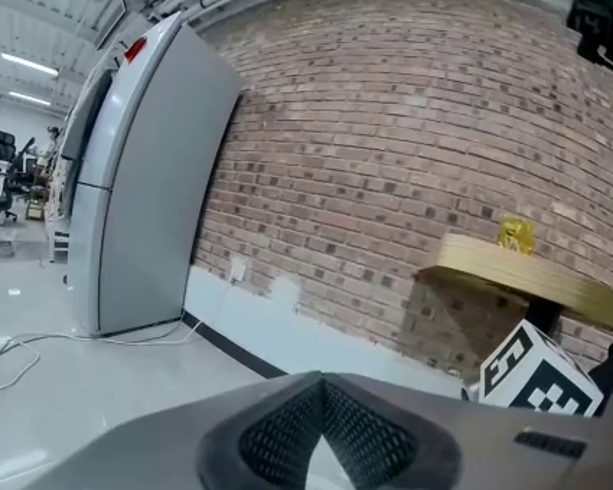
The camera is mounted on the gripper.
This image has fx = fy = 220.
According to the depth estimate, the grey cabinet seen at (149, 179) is 86.6 cm from the camera.
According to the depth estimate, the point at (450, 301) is 68.6 cm from the camera.
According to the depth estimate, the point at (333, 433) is 8.3 cm from the camera.
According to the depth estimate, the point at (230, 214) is 116.0 cm from the camera.
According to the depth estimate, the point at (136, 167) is 79.6 cm from the camera.
